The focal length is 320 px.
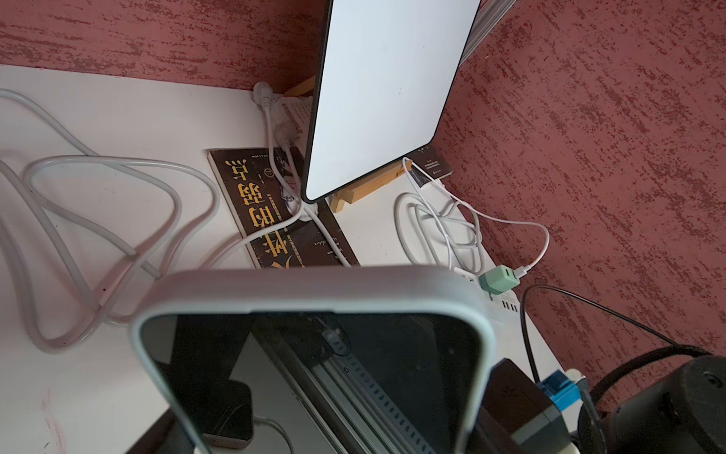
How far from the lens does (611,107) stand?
608 millimetres

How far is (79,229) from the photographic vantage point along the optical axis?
10.94 inches

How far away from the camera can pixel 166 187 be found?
0.349m

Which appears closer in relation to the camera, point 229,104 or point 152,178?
point 152,178

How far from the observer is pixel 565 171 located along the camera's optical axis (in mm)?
666

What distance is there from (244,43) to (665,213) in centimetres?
71.0

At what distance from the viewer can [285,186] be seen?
44.1cm

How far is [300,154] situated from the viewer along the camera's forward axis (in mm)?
500

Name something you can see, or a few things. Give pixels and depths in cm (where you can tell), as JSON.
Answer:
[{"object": "tablet stand", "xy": [360, 187], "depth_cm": 47.3}, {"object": "phone", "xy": [313, 391]}]

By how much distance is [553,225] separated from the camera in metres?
0.693

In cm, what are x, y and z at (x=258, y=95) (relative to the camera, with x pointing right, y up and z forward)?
(-16.8, 19.5, 49.5)

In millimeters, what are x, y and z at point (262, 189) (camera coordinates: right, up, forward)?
(-138, 47, 420)

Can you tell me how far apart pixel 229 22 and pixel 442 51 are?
33.3 centimetres

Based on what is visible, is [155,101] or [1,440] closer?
[1,440]

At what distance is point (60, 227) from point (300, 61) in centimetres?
41.5

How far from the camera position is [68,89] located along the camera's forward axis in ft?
1.109

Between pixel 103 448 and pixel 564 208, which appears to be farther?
pixel 564 208

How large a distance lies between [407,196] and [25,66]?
57.9cm
